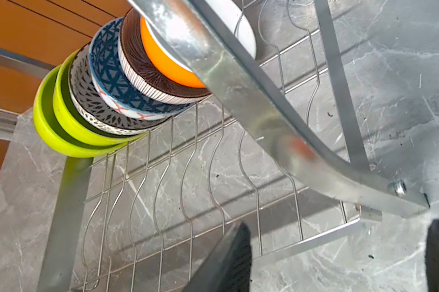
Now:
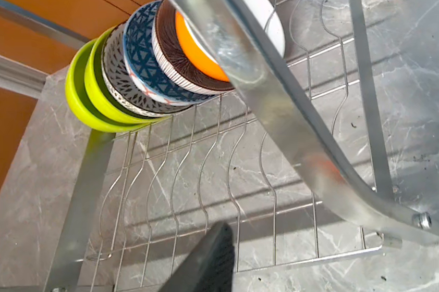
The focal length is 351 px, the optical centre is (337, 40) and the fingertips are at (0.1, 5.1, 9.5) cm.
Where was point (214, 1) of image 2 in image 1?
out of view
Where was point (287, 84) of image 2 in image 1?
[242, 61]
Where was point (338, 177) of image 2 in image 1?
[310, 154]
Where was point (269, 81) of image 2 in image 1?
[220, 56]
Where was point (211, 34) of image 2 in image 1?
[158, 15]
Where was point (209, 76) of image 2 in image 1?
[182, 85]
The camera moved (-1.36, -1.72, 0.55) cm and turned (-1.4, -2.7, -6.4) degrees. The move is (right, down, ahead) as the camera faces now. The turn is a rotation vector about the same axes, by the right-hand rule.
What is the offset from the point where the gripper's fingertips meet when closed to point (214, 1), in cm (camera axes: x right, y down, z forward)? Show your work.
Same point in image 1: out of view, so can't triangulate
Depth by eye ≈ 11.7 cm
Right of the camera = (x - centre x) · depth / focal length = (214 - 337) · 11.7 / 351 = -4.1 cm
Down from the camera = (y - centre y) · depth / focal length = (1 - 40) · 11.7 / 351 = -1.3 cm
From the fingertips = (right, down, depth) - fingertips = (-4.1, -1.3, 11.7) - (0.1, 5.1, 9.5) = (-4.2, -6.4, 2.2) cm
If I closed now, would that point be between the fingertips? no
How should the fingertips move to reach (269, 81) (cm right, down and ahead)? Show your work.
Same point in image 1: (220, 56)
Lens distortion: small
Without the rotation = (220, 56) rotated by (1.4, 2.7, 6.4) degrees = (238, 35)
Parallax in y = 35 - 81 = -46 px
Pixels from centre = 35 - 40 = -5 px
Depth = (focal length · move down - pixels from centre · move ahead) / parallax = (351 · (-1.72) - (-5) · 0.55) / (-46) = (-603.72 - (-2.75)) / (-46) = -600.97 / (-46) = 13.1 cm
Right of the camera = (x - centre x) · depth / focal length = (269 - 337) · 13.1 / 351 = -2.5 cm
Down from the camera = (y - centre y) · depth / focal length = (81 - 40) · 13.1 / 351 = 1.5 cm
From the fingertips = (right, down, depth) - fingertips = (-2.5, 1.5, 13.1) - (0.1, 5.1, 9.5) = (-2.6, -3.6, 3.6) cm
If I closed now, would that point be between the fingertips? no
